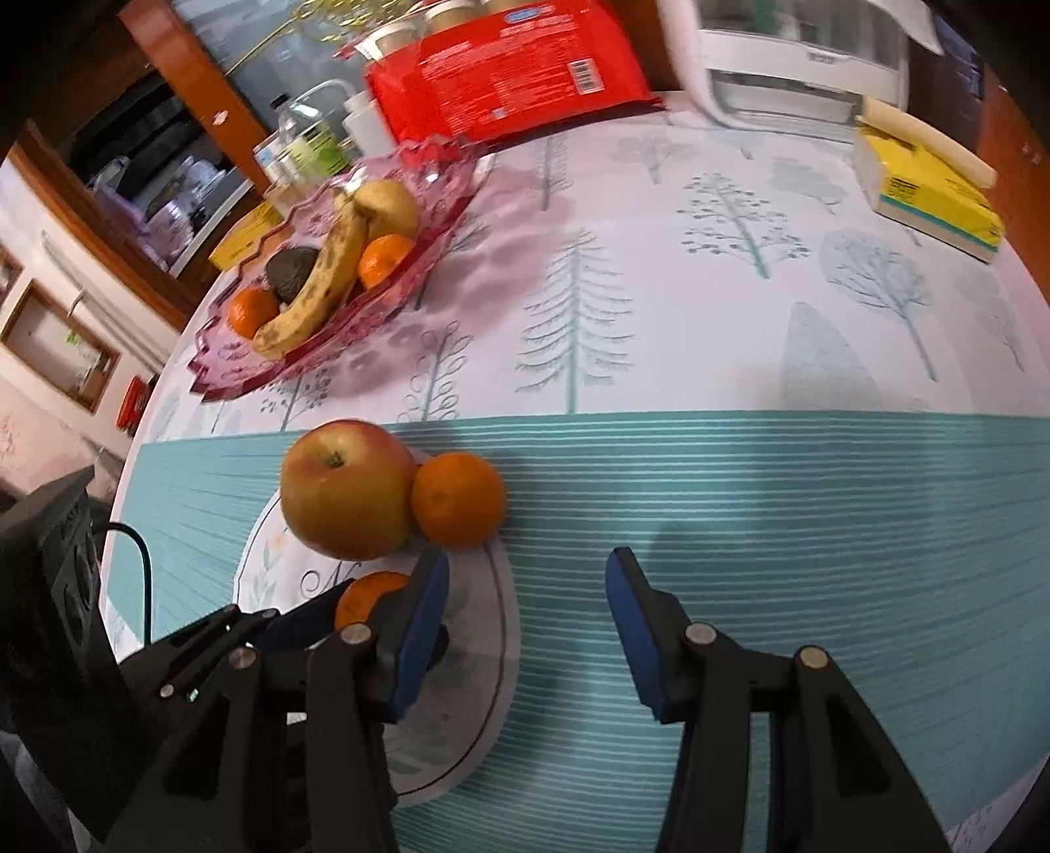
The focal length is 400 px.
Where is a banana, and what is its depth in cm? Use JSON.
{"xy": [333, 277], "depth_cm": 21.1}
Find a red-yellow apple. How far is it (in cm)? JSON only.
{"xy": [348, 475], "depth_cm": 14.6}
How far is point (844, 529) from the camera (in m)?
0.125
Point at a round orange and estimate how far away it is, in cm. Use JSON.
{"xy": [457, 493], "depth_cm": 15.0}
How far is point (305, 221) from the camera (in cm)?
30.2
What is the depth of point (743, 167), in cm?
23.1
